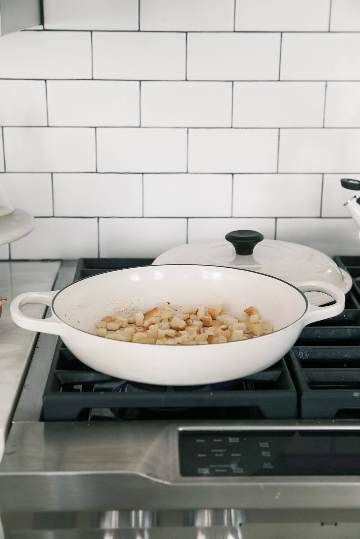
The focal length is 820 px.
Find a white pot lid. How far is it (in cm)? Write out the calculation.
Pixel: (264, 261)
Edge pixels: (161, 254), (350, 277)
Size in the image = √((350 - 161)² + (277 - 254)²) = 190 px
Real size ≈ 28.1 cm
Depth = focal length · real size / size in the image = 820 · 28.1 / 190 = 121.3 cm
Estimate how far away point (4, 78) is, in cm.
131.2
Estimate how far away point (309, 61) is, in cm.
131.0
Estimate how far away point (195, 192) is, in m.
1.38
